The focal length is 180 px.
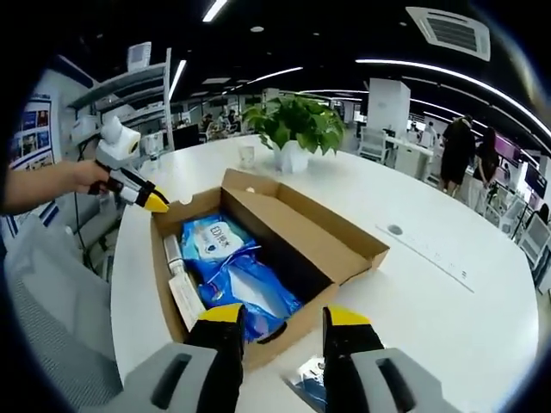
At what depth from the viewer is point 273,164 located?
778 mm

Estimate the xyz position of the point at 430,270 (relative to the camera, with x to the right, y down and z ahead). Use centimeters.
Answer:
(29.4, 9.9, 26.7)

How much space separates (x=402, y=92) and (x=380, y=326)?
5.92m

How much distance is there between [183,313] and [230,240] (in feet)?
0.50

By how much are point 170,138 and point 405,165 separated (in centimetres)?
331.7

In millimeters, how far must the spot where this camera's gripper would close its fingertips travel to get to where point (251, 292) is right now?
84

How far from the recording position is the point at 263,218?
256mm

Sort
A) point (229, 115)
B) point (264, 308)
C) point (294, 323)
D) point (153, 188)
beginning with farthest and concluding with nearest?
1. point (229, 115)
2. point (153, 188)
3. point (264, 308)
4. point (294, 323)

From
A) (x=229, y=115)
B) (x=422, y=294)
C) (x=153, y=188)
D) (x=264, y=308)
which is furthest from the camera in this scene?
(x=229, y=115)

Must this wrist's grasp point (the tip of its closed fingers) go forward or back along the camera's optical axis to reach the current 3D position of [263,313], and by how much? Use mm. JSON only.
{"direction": "forward", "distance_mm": 37}

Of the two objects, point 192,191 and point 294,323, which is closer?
point 294,323

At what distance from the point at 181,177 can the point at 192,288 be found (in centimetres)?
65.5

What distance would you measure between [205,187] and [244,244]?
0.40 metres

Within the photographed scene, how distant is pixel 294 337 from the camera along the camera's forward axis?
16.6 centimetres

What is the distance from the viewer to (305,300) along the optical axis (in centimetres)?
19.9

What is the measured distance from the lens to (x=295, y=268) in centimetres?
20.7

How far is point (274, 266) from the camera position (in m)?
0.24

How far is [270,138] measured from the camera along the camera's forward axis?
0.59 meters

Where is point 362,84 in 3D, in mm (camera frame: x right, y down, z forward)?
(2519, -4356, 4198)

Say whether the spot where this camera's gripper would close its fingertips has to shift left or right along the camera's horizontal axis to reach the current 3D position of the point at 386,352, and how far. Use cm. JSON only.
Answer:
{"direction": "right", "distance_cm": 2.8}

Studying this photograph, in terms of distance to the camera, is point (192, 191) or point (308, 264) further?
point (192, 191)

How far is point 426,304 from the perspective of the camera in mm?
209

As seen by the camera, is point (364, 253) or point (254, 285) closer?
point (254, 285)

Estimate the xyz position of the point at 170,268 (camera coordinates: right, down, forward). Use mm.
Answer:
(-182, 76, 246)

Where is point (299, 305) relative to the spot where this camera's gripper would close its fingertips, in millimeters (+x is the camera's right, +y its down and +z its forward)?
(7, 41, 64)

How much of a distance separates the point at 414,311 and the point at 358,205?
33.2 cm

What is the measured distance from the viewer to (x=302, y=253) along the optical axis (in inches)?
7.74
